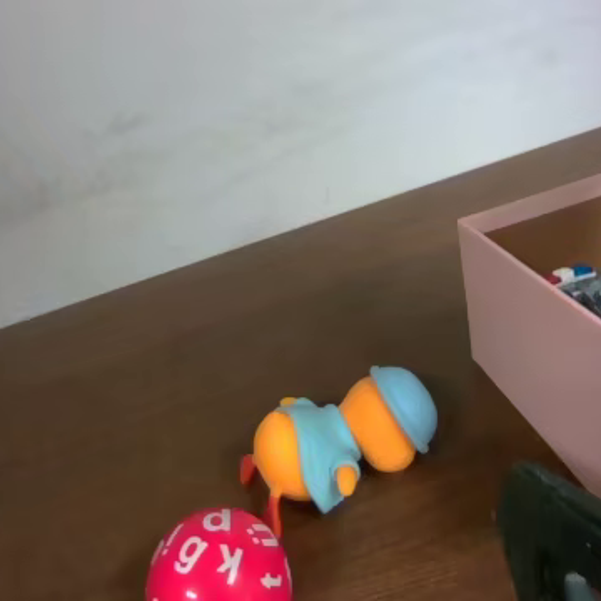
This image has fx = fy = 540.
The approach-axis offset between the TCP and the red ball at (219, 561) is 3.0 inches.
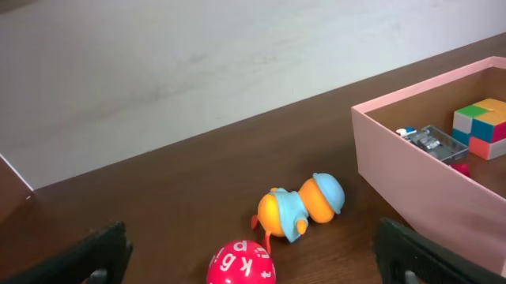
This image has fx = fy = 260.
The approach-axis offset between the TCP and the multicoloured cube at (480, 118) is 8.3 inches.
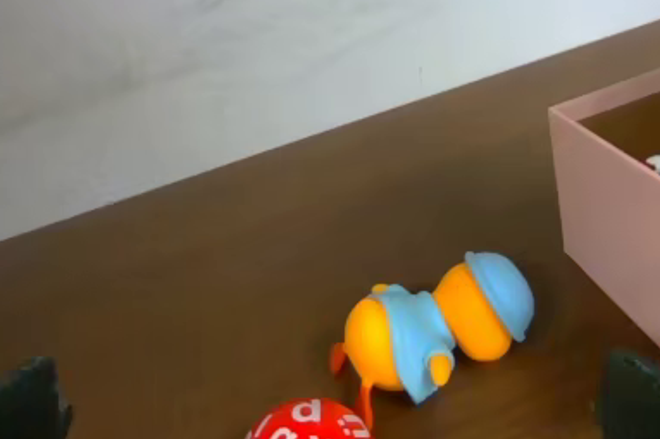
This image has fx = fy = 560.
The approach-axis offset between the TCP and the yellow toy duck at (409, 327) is 6.1 inches.
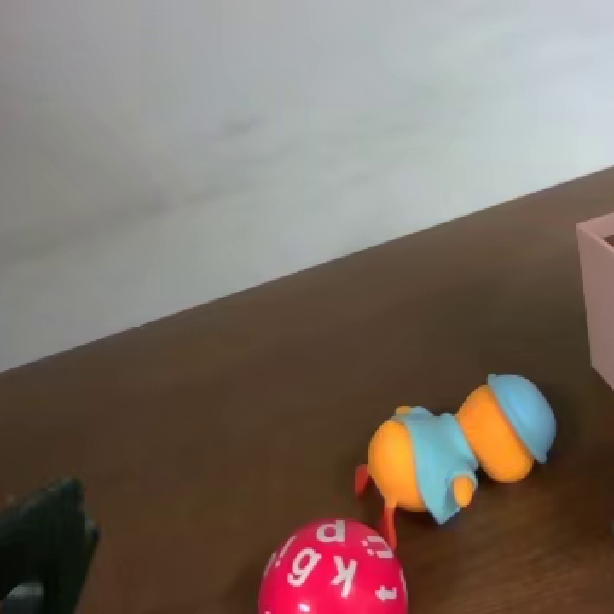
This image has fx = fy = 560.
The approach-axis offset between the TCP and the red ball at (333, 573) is 3.0 inches.
